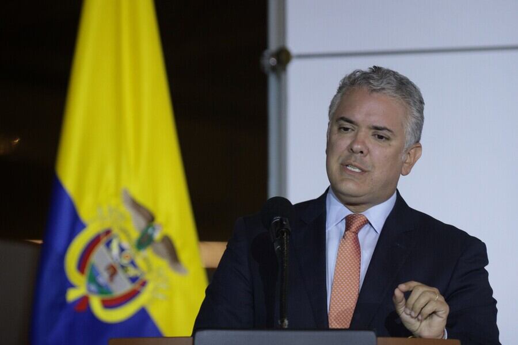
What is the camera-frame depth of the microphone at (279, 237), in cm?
460.0
